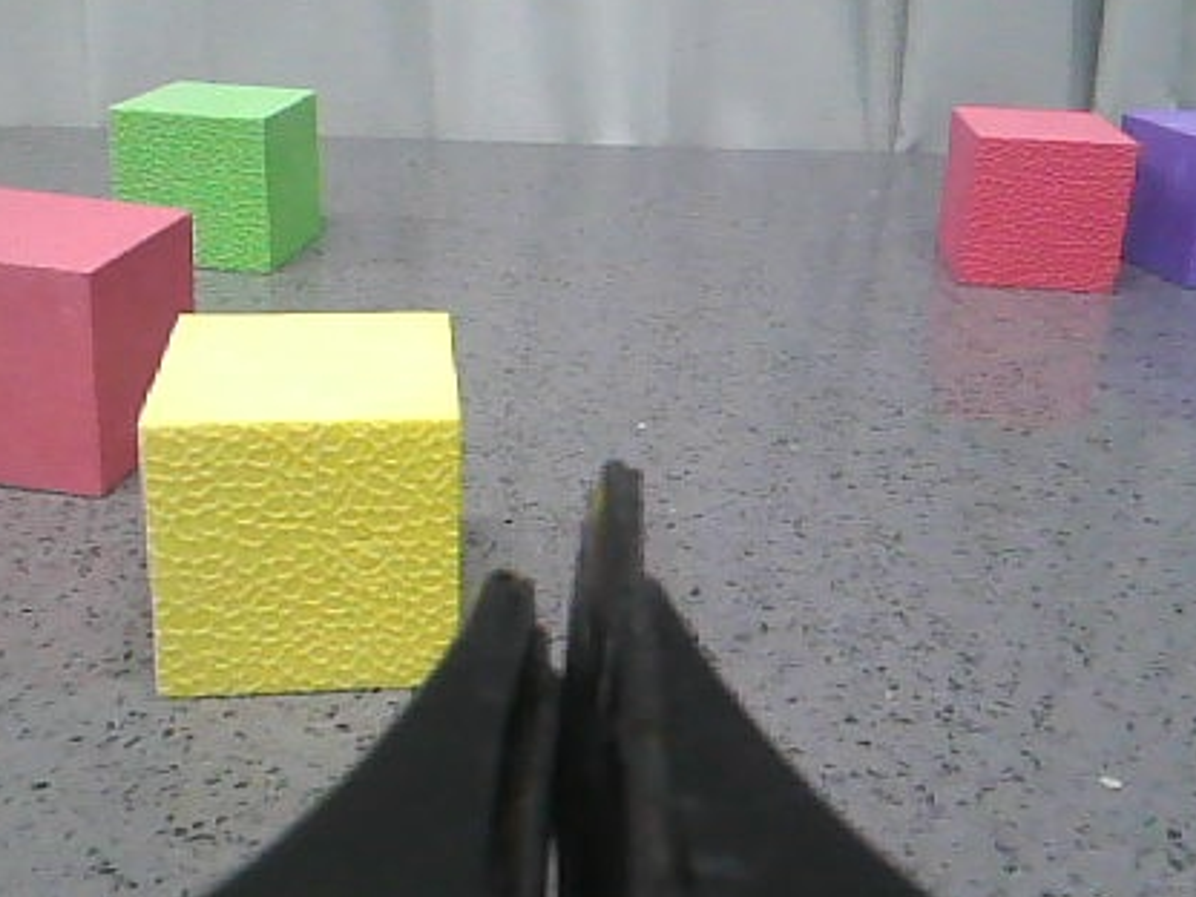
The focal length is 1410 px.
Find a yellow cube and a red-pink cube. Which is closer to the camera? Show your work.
Yellow cube: at (300, 432), depth ≈ 26.6 cm
Red-pink cube: at (24, 306), depth ≈ 34.5 cm
Comparison: 26.6 < 34.5
Answer: yellow cube
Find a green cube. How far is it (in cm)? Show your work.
Position in the image: (228, 153)
Edges: (113, 176), (320, 176)
Apparent size = 320 − 113 = 207 px
Actual size ≈ 8.2 cm
Depth = focal length × actual size ÷ apparent size = 1410 × 8.2 ÷ 207 = 55.9 cm
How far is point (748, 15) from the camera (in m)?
0.767
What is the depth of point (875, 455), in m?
0.404
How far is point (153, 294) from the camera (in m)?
0.376
